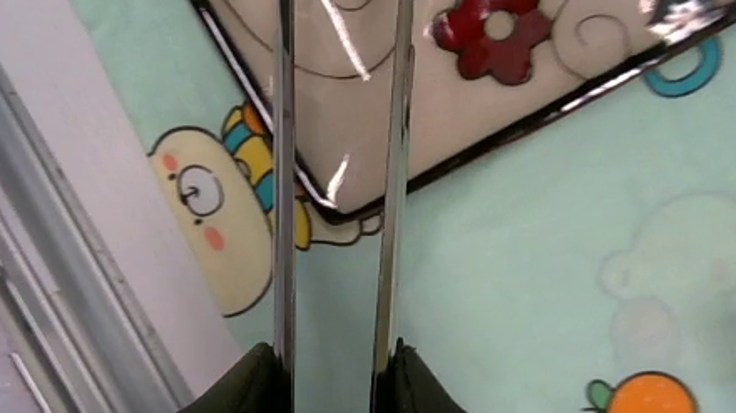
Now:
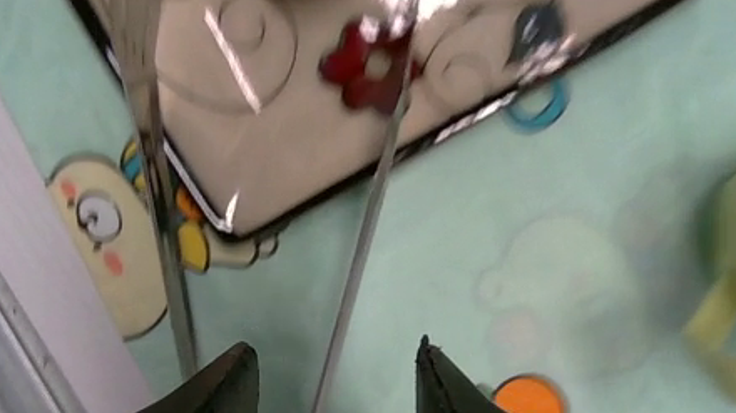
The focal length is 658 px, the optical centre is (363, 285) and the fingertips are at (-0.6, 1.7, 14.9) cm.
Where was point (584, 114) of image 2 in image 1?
out of view
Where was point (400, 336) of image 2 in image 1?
[510, 325]
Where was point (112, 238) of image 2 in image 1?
[213, 212]
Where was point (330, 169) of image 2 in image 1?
[442, 142]
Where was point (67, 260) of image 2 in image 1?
[169, 233]
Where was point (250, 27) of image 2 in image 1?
out of view
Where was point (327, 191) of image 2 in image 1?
[438, 167]
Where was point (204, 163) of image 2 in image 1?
[308, 136]
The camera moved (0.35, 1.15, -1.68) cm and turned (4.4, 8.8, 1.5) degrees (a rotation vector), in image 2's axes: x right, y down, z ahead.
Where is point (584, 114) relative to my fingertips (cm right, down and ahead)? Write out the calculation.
Same point in image 1: out of view, so can't triangulate
Estimated depth ≈ 25.2 cm
Right of the camera = (x − centre x) × depth ÷ focal length = (584 − 363) × 25.2 ÷ 658 = 8.5 cm
Down from the camera = (y − centre y) × depth ÷ focal length = (114 − 285) × 25.2 ÷ 658 = -6.5 cm
From the fingertips = (right, down, depth) − fingertips = (8.5, -6.5, 25.2) − (-0.6, 1.7, 14.9) = (9.1, -8.2, 10.3) cm
Between the fingers? no
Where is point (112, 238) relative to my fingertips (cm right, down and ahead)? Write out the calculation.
Same point in image 1: (213, 212)
Lens distortion: small
Without the rotation = (213, 212) rotated by (-4.4, -8.8, -1.5) degrees = (102, 266)
Shift in y = 266 − 238 = 28 px
Pixels from centre = 266 − 285 = -19 px
Depth = (focal length × move down − pixels from centre × move ahead) ÷ shift = (658 × 1.15 − (-19) × (-1.68)) ÷ 28 = (756.7 − 31.92) ÷ 28 = 724.78 ÷ 28 = 25.9 cm
Right of the camera = (x − centre x) × depth ÷ focal length = (112 − 363) × 25.9 ÷ 658 = -9.9 cm
Down from the camera = (y − centre y) × depth ÷ focal length = (238 − 285) × 25.9 ÷ 658 = -1.8 cm
From the fingertips = (right, down, depth) − fingertips = (-9.9, -1.8, 25.9) − (-0.6, 1.7, 14.9) = (-9.3, -3.5, 11.0) cm
Between the fingers? no
